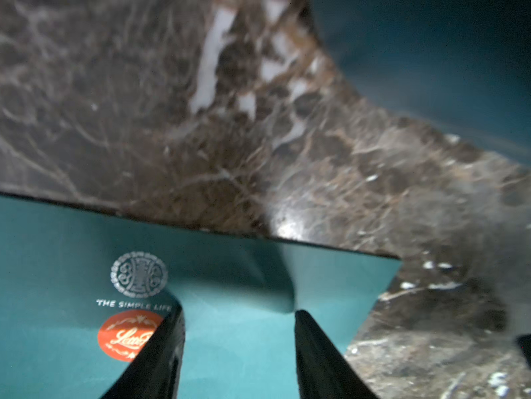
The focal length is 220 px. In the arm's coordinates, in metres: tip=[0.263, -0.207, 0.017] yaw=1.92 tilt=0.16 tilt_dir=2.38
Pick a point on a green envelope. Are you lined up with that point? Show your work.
Green envelope: at (30, 270)
Where the gripper would land: (233, 312)
Offset right in the picture ≈ -0.072 m
Offset up in the picture ≈ 0.030 m
Picture right, in the arm's axes = (cos(yaw), sin(yaw)) = (cos(1.92), sin(1.92)) = (-0.342, 0.940)
Picture up, in the arm's axes = (-sin(yaw), cos(yaw)) = (-0.940, -0.342)
Move = offset right × picture right + offset up × picture up = -0.072 × (-0.342, 0.940) + 0.030 × (-0.940, -0.342) = (-0.004, -0.078) m
New position = tip + move = (0.263, -0.207) + (-0.004, -0.078) = (0.259, -0.285) m
Distance to move = √((-0.004)² + (-0.078)²) = 0.078 m
Lined up (within 0.02 m)? 0.078 ≥ 0.02, so no
